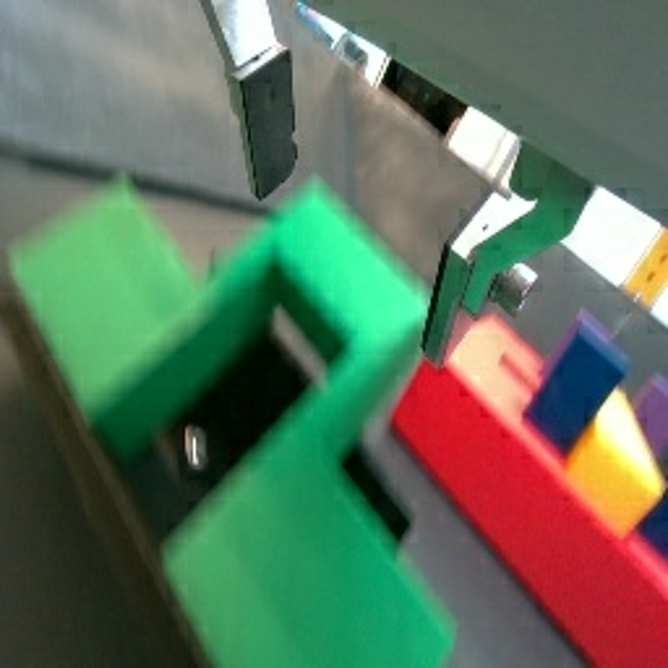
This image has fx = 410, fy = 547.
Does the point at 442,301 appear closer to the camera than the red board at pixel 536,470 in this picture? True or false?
true
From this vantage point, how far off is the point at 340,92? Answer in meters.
0.605 meters
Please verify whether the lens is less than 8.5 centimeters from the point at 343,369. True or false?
false
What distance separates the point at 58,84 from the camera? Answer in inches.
10.3 inches
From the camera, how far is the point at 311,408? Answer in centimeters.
12.3 centimeters
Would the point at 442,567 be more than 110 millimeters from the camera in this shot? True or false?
true
